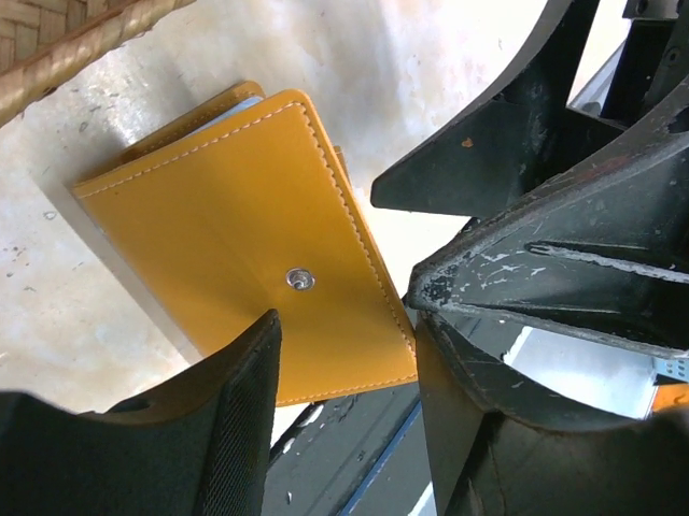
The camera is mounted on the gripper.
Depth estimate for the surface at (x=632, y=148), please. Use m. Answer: 0.111 m.
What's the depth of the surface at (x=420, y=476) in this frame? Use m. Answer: 0.292 m.
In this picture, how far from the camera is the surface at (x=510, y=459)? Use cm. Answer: 6.0 cm.
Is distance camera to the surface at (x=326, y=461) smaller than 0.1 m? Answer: No.
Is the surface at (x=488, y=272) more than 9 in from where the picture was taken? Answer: No.
